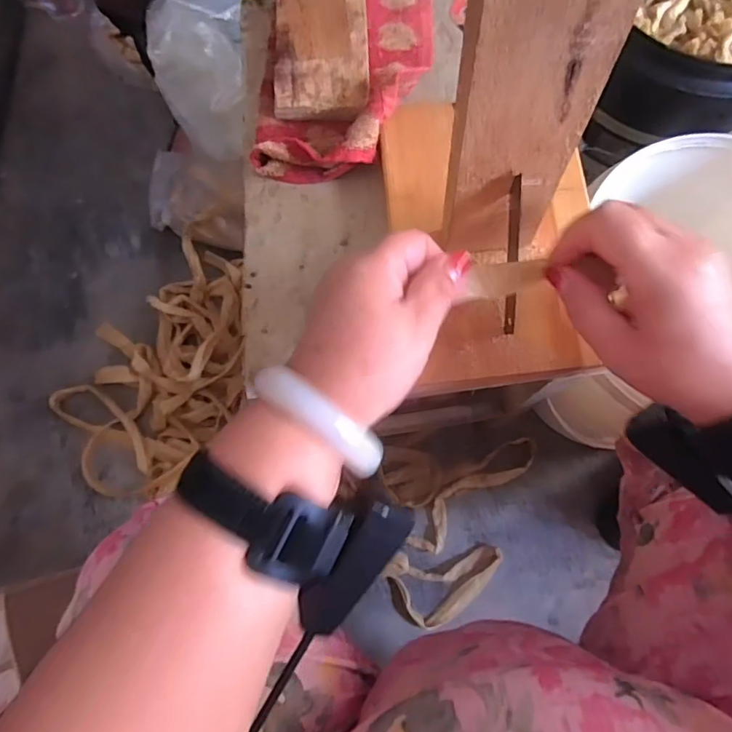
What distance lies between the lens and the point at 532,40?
0.18 metres

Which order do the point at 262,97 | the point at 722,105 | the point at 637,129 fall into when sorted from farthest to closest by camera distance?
the point at 637,129 > the point at 722,105 > the point at 262,97

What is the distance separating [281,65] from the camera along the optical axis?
40.4cm

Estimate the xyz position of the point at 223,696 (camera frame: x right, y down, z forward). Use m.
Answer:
(-0.054, 0.127, 0.216)

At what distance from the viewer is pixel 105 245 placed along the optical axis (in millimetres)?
922

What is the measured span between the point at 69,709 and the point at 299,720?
0.18 m

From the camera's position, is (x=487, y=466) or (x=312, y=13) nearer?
(x=312, y=13)

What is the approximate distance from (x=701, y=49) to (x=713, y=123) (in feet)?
0.29

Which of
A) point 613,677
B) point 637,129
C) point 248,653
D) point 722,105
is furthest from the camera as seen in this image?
point 637,129

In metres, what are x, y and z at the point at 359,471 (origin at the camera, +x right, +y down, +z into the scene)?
(-0.002, 0.049, 0.249)

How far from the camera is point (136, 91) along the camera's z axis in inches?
36.62

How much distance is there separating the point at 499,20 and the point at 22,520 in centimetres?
93.2

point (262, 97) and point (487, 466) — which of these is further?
point (487, 466)

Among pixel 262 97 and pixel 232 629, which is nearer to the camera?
pixel 232 629

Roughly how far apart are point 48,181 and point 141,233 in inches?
7.97

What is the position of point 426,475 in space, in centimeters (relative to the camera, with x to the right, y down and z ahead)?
(9.2, 16.0, 77.9)

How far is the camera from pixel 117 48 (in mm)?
927

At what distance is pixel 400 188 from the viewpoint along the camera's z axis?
0.36m

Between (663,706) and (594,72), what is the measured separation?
12.20 inches

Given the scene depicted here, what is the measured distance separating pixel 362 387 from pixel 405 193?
0.593 ft

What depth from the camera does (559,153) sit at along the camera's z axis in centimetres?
24.7

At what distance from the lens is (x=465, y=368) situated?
32.4 centimetres

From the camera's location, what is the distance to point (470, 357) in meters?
0.32
